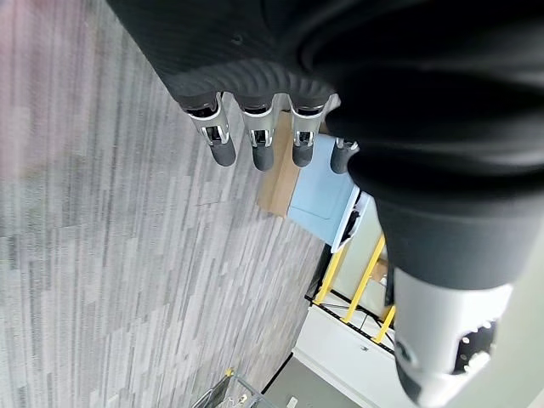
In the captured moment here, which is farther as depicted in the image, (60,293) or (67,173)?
(60,293)

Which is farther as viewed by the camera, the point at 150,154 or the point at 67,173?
the point at 150,154

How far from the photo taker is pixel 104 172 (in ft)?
1.98

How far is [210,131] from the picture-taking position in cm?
14.9

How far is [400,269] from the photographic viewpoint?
66mm

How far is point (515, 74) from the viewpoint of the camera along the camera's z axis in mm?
41

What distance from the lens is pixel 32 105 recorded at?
1.494 feet

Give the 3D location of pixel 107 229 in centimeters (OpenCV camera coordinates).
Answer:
(-42.8, 2.5, 67.1)

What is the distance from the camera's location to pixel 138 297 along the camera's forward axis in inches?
33.93

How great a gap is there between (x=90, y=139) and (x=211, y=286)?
787 millimetres

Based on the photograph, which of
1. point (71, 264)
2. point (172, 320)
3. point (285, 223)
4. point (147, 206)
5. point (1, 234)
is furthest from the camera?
point (285, 223)

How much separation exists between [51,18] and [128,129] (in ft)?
0.72

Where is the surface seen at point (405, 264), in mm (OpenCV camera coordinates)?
(30, 11, 64)

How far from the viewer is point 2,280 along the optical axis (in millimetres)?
532

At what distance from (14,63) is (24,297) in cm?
47.0

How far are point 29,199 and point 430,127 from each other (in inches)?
27.04

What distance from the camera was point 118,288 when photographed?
2.566 ft

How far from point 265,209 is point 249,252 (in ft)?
0.92

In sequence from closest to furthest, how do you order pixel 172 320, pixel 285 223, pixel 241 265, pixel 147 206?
pixel 147 206 < pixel 172 320 < pixel 241 265 < pixel 285 223

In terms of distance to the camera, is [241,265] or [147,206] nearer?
[147,206]

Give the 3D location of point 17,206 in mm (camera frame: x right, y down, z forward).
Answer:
(-494, -23, 503)

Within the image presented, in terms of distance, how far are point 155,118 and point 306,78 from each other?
2.191 ft

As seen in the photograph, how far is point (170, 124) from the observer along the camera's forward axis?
0.67 meters
